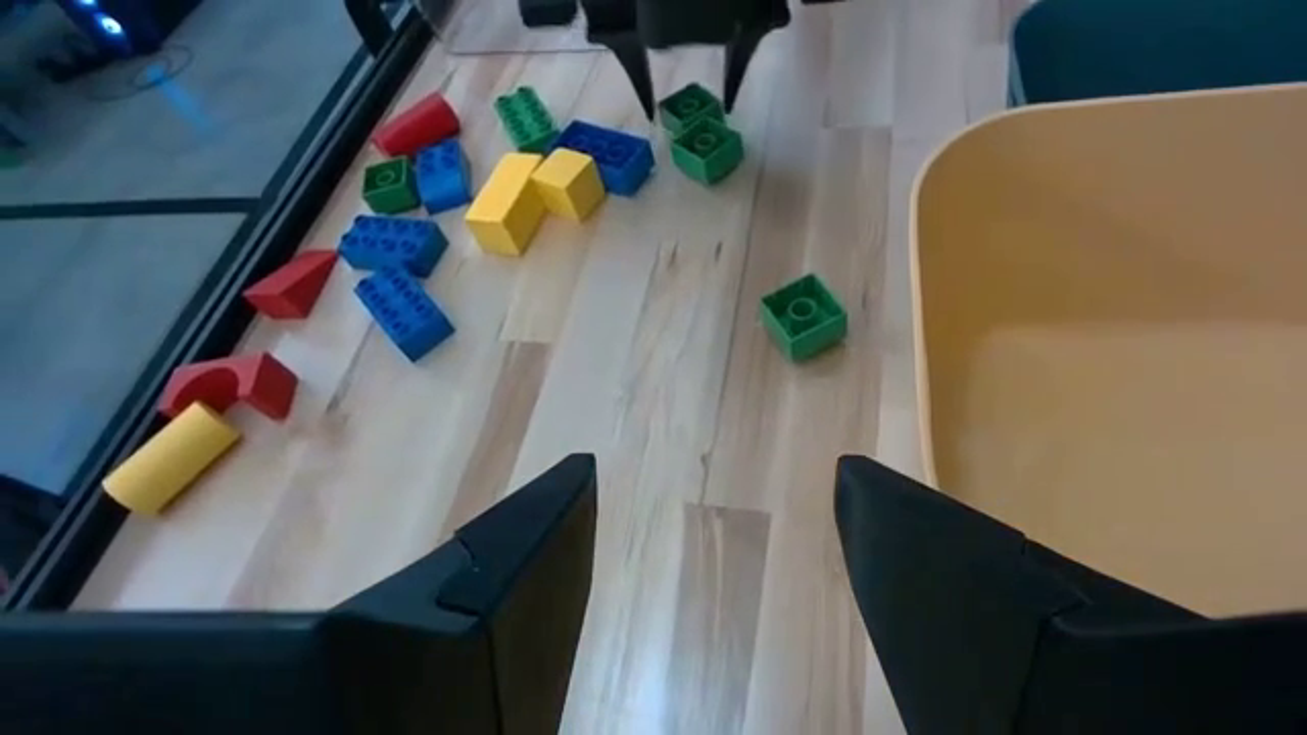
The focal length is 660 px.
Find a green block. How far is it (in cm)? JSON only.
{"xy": [805, 319], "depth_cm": 32.0}
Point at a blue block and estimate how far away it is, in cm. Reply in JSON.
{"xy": [411, 317], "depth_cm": 38.0}
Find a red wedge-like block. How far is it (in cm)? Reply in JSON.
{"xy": [282, 295], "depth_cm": 41.3}
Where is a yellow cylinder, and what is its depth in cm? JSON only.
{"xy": [178, 452], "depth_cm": 35.7}
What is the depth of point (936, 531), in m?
0.076
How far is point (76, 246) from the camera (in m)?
2.142
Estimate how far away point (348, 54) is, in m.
2.436
